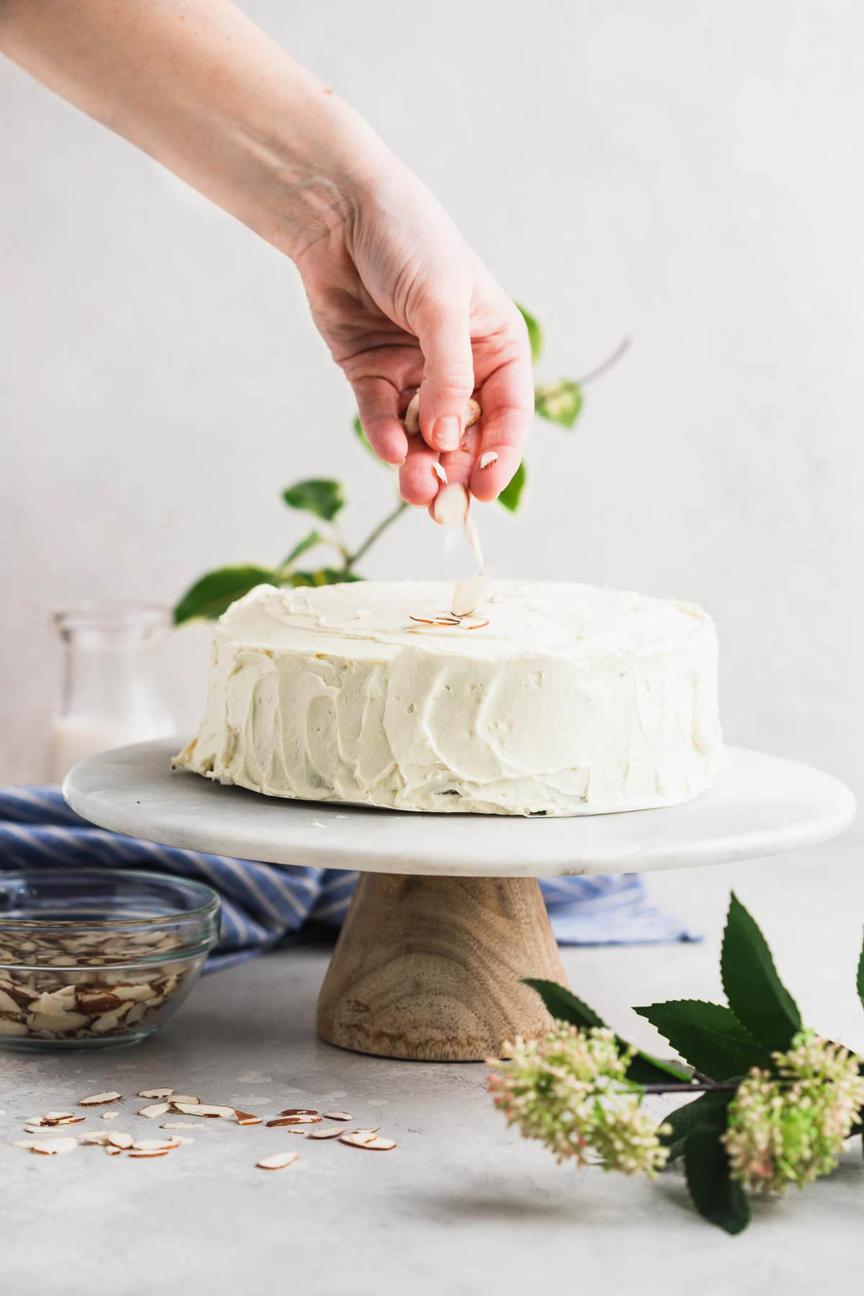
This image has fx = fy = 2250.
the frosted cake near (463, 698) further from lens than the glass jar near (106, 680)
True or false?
False.

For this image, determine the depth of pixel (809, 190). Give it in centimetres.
128.4 cm.

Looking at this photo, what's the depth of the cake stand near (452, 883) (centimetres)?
85.2 cm.

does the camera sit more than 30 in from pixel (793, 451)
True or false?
True.

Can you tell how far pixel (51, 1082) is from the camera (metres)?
0.817 m.

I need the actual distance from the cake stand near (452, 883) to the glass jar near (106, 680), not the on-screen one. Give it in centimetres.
38.2 cm.

